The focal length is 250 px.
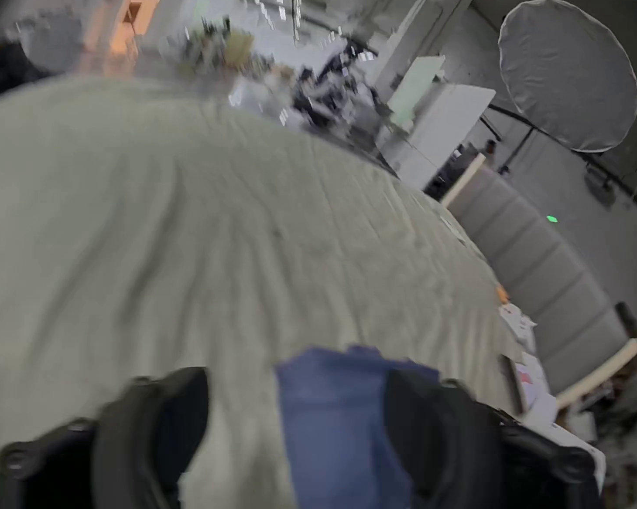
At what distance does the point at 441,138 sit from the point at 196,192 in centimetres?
328.8

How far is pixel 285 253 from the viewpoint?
33.7cm

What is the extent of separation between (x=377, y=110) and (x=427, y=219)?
10.806 ft

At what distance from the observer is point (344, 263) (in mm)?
396

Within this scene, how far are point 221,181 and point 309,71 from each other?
7.01 m

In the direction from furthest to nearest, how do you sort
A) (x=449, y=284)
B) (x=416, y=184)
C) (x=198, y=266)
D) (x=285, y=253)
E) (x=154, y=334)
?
(x=416, y=184) > (x=449, y=284) > (x=285, y=253) > (x=198, y=266) > (x=154, y=334)

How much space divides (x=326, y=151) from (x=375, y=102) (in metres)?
3.28

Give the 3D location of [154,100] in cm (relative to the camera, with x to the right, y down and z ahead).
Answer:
(-47.8, -46.8, 54.0)

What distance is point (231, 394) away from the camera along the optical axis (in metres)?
0.18

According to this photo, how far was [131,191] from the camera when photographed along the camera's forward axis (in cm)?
26.7

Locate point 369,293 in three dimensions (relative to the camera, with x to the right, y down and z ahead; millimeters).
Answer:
(79, 60, 373)

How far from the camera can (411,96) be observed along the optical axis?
336.6 cm

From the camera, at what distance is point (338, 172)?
73.7 centimetres

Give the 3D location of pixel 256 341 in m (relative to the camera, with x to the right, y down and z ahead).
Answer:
(-0.059, 0.084, 0.225)

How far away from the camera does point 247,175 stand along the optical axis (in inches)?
17.55

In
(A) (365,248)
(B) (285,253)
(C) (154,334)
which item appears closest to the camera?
(C) (154,334)

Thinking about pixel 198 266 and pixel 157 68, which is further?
pixel 157 68

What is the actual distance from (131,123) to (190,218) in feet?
1.18

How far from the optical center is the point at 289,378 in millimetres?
211

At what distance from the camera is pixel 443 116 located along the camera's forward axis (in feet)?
9.16

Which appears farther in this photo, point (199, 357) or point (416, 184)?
point (416, 184)

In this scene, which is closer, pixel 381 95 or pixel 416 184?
pixel 416 184

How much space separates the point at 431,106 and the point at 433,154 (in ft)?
3.56
